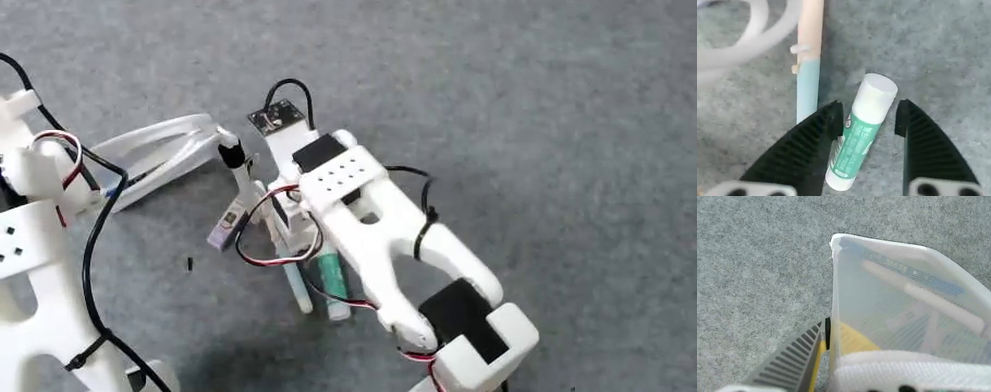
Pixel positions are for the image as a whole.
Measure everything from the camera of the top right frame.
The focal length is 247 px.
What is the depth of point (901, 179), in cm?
17.9
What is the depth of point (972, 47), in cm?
13.1
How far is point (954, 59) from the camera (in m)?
0.14
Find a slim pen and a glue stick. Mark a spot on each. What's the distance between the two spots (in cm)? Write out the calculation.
Slim pen: at (810, 30), depth ≈ 12.2 cm
Glue stick: at (860, 134), depth ≈ 14.2 cm
Difference across the image ≈ 6.1 cm
Depth difference = 14.2 − 12.2 = 2.0 cm
Total distance = √(difference across the image² + depth difference²) = √(6.1² + 2.0²) = 6.4 cm
